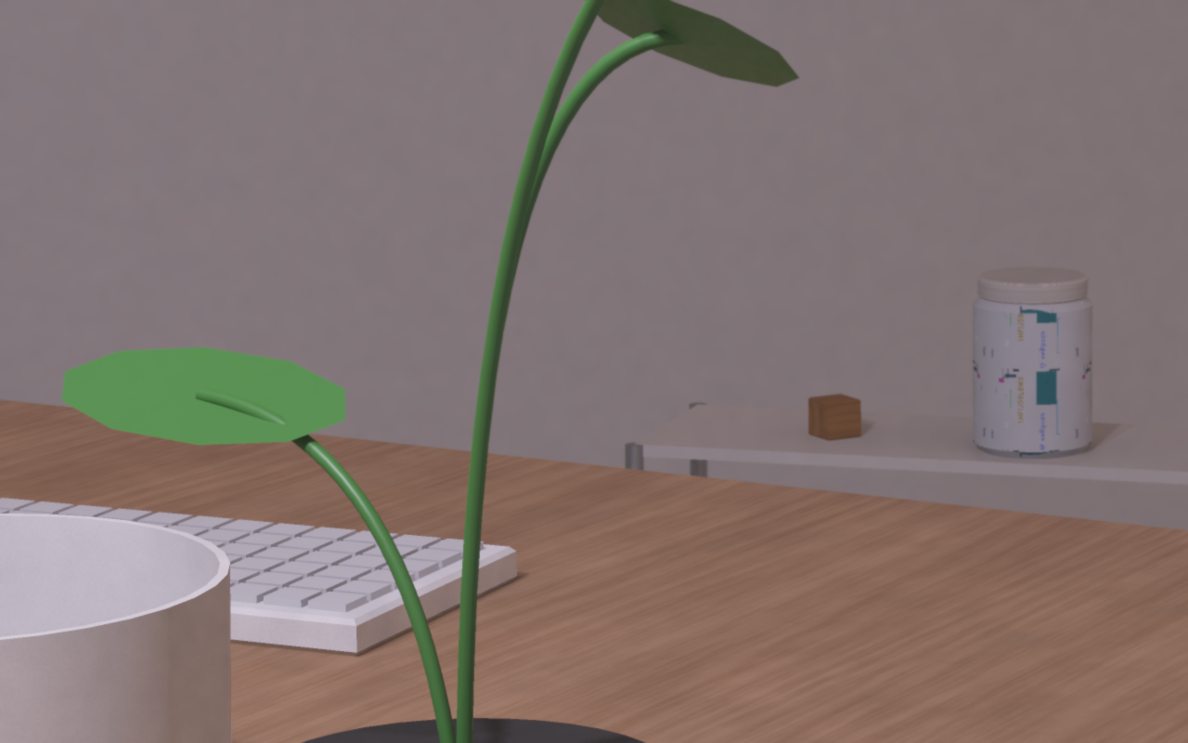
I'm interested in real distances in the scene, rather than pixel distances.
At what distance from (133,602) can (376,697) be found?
0.561 feet

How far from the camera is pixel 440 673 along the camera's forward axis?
39.42 inches

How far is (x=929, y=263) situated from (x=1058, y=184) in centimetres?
20.5

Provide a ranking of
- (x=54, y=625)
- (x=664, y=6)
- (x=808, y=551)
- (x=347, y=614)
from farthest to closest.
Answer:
(x=808, y=551), (x=347, y=614), (x=54, y=625), (x=664, y=6)

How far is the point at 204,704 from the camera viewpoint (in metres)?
1.198

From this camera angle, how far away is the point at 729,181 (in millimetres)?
4888

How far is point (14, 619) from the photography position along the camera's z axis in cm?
130.4

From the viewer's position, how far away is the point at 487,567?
62.39 inches

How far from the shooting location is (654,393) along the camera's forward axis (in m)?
4.887

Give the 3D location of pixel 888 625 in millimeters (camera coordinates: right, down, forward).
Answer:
(110, 95, 1527)

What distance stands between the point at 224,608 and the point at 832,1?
3757 millimetres

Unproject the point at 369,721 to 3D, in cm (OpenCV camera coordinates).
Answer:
(-7.7, 12.1, 140.7)

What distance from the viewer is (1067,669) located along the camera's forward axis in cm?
145.9

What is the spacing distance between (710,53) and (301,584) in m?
0.630

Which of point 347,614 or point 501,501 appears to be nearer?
point 347,614

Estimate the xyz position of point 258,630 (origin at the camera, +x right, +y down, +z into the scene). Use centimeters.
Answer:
(-12.4, 9.6, 151.0)

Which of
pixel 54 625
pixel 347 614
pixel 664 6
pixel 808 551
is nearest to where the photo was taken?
pixel 664 6

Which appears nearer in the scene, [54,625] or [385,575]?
[54,625]

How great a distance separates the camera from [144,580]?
1283 millimetres

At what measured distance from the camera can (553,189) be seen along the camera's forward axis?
15.698 feet

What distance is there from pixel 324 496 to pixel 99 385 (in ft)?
2.315

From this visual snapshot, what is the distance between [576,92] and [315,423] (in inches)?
4.81
